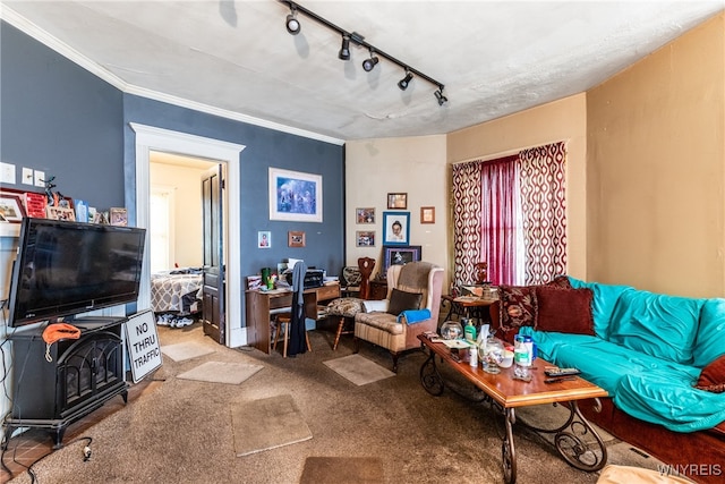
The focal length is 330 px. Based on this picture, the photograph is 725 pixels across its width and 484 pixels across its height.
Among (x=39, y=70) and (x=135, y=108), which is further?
(x=135, y=108)

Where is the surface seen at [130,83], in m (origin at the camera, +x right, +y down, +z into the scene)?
(-2.24, -1.53, 3.15)

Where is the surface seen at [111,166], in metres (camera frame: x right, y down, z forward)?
(-2.34, -0.71, 3.03)

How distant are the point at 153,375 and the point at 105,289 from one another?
1.09 m

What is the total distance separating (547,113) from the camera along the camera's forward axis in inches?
144

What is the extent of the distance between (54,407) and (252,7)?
9.37 ft

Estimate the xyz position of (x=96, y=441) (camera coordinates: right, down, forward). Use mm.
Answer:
(-1754, 1316, 2150)

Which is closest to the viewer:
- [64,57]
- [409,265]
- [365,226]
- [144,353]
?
[64,57]

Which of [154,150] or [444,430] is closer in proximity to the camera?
[444,430]

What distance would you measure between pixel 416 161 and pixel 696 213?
306 centimetres

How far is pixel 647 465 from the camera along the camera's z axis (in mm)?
1853

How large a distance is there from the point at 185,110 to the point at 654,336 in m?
4.75

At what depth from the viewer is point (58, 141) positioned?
2.51 metres

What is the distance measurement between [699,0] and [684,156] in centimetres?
103

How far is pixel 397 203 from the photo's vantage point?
15.8 ft

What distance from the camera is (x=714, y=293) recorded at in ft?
7.72

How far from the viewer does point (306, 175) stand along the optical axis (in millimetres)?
4586

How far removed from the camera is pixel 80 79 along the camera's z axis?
2715 mm

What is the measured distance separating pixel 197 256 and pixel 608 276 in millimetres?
7006

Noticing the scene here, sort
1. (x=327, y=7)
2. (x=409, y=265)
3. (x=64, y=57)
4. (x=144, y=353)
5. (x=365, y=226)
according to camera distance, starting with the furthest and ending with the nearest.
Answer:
(x=365, y=226) → (x=409, y=265) → (x=144, y=353) → (x=64, y=57) → (x=327, y=7)

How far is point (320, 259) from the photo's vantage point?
15.7 feet

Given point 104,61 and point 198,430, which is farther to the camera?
point 104,61

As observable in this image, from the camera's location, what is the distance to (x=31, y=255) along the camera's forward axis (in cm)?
200
